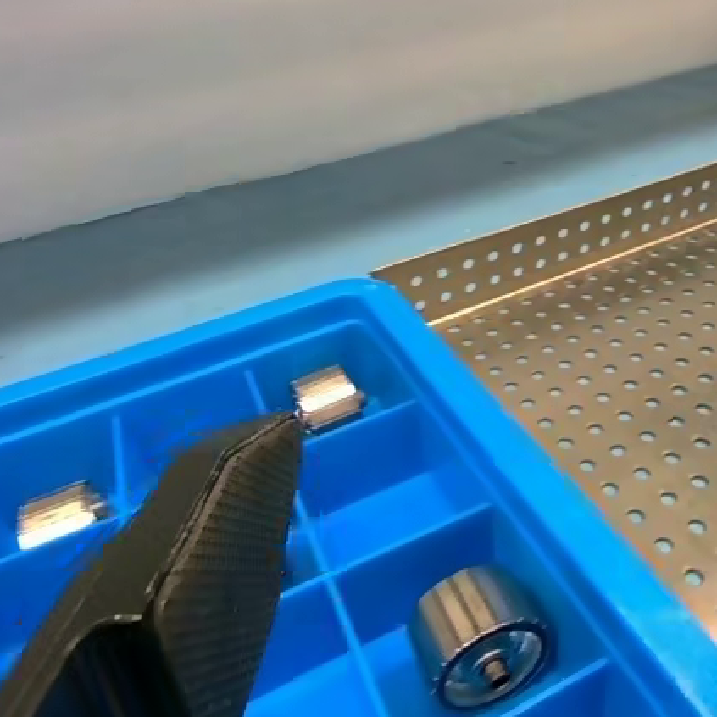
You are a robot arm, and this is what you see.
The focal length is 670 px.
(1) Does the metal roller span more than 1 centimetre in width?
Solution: yes
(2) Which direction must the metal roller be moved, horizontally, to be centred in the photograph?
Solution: left
